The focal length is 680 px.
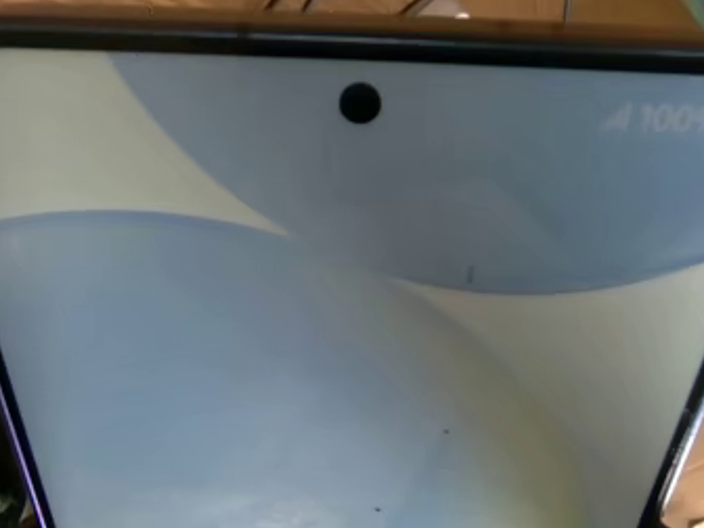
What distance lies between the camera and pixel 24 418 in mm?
75

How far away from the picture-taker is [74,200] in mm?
63

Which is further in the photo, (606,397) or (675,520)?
(675,520)

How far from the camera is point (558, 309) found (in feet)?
0.221

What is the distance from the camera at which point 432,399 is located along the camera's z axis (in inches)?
2.88

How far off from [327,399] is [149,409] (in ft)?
0.065

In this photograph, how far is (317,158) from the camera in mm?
61

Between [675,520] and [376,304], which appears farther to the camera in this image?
[675,520]

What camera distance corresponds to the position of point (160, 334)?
70 millimetres

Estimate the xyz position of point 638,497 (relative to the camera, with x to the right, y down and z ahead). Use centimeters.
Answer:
(3.4, 2.8, 7.8)

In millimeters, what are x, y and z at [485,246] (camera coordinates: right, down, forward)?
(13, -2, 65)

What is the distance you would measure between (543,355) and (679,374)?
0.015 m

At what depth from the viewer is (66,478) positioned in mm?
79

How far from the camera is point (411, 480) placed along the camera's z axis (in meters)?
0.078

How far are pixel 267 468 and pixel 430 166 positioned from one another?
40mm

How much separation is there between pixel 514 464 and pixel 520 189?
3.3 cm

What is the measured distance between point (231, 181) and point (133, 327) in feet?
0.064

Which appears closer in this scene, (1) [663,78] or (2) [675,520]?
(1) [663,78]

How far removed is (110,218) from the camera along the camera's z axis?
0.064 meters

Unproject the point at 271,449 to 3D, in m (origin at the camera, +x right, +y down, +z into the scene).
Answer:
(-0.009, 0.021, 0.077)
